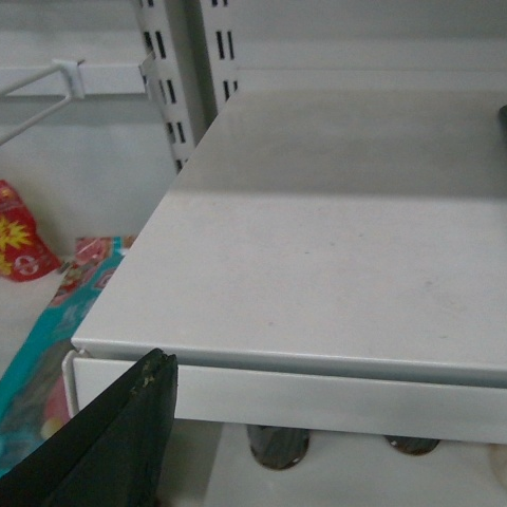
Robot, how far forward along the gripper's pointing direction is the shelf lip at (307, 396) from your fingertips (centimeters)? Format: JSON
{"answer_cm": 6.4}

